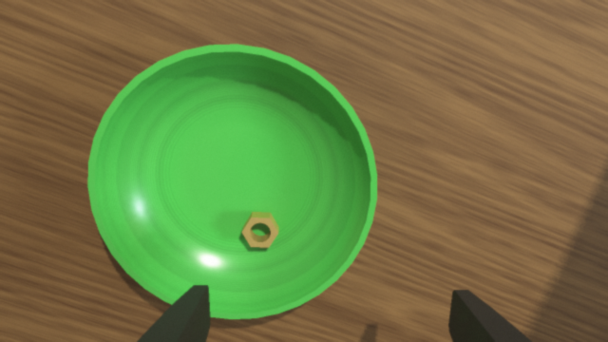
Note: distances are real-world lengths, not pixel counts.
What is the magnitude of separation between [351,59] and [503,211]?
4.59 inches

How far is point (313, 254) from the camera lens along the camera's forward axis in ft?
0.765

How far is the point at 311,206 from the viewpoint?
9.30 inches

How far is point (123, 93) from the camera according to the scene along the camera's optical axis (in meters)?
0.194

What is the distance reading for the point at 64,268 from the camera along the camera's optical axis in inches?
9.73

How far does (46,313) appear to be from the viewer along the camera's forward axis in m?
0.254

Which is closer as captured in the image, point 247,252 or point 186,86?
point 186,86

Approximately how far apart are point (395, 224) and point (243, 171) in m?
0.087

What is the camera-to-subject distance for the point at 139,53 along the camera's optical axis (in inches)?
8.61

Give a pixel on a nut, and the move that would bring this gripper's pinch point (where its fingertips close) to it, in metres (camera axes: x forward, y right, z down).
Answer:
(257, 238), offset (0.060, -0.034, -0.017)

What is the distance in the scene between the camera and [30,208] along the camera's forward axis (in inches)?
9.35

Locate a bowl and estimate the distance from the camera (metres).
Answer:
(226, 167), 0.231 metres

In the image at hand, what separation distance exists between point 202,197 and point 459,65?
14.5cm

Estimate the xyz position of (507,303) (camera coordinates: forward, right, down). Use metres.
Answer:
(0.262, 0.117, 0.076)

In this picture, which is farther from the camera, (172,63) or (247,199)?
(247,199)

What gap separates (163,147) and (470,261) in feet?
0.578

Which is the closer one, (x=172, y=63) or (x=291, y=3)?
(x=172, y=63)

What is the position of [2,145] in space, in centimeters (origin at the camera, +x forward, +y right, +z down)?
(22.8, -15.1, -1.3)

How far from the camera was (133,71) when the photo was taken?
0.725ft
